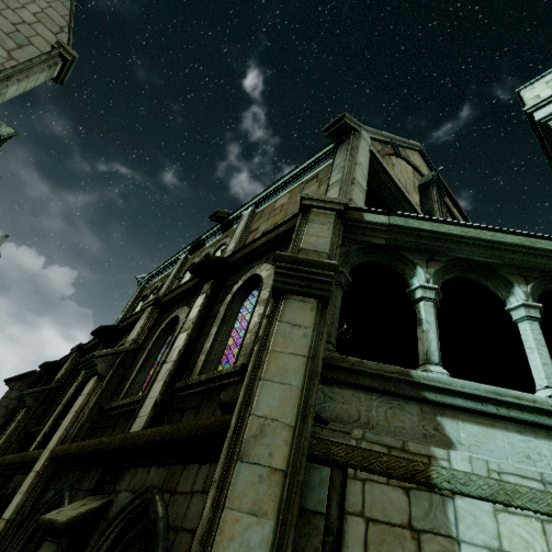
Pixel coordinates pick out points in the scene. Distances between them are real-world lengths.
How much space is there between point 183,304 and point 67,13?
949 cm

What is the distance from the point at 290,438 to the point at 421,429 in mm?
1495

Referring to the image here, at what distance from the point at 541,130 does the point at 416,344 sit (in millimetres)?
6602

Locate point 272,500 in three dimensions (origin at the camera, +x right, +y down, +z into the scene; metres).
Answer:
(-0.02, 1.67, 2.70)

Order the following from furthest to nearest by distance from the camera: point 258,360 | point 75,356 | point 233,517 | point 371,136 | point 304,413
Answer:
1. point 75,356
2. point 371,136
3. point 258,360
4. point 304,413
5. point 233,517

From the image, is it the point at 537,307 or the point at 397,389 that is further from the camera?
the point at 537,307

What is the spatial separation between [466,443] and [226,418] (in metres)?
2.38

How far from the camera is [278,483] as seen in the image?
2.78 meters

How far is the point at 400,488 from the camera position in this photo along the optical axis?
10.0ft

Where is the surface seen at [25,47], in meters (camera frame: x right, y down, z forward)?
(-6.30, -5.79, 8.91)

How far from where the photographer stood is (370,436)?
3.34 m

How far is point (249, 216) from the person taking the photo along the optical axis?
480 inches

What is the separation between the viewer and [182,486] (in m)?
3.53

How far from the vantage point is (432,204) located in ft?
39.8

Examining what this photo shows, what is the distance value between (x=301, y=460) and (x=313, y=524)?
1.47ft

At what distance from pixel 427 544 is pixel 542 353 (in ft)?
9.42

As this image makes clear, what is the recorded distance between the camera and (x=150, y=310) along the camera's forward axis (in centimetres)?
858

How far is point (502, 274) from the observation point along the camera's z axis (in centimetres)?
510

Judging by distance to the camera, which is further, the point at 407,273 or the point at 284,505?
the point at 407,273

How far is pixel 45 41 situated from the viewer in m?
9.36

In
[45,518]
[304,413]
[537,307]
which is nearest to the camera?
[304,413]

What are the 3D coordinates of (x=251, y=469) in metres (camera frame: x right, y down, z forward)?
(-0.18, 1.51, 2.84)
